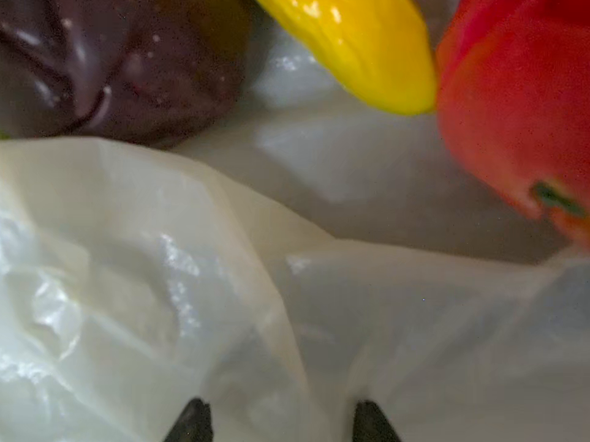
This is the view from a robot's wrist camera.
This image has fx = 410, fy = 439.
Is the robot hand farther left than the dark brown fruit at <89, 0>? No.
In which vertical direction, as seen in the image, should the gripper move to get closer to the dark brown fruit at <89, 0>? Up.
